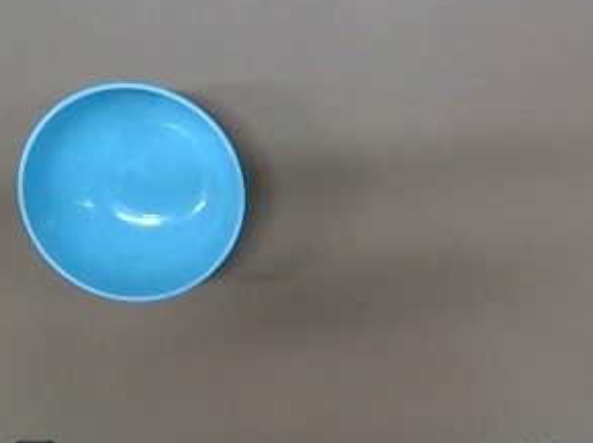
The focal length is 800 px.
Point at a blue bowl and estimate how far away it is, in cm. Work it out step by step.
Location: (131, 176)
Edges: (19, 192), (244, 192)
Apparent size = 244 − 19 = 225 px
Physical size ≈ 13.3 cm
Depth = focal length × physical size ÷ apparent size = 800 × 13.3 ÷ 225 = 47.3 cm
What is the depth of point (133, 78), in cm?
50.7
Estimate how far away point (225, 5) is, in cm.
49.7
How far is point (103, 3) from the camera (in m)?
0.497
